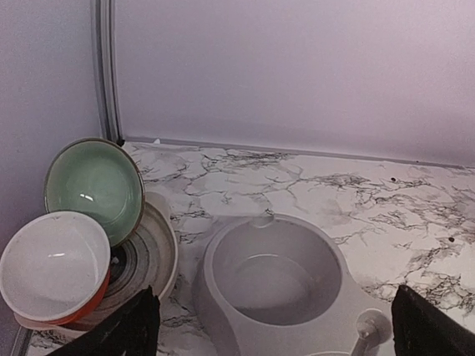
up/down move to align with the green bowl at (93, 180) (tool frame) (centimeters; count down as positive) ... 4.6
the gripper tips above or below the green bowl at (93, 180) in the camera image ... below
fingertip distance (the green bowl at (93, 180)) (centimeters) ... 27.3
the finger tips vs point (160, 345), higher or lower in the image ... higher
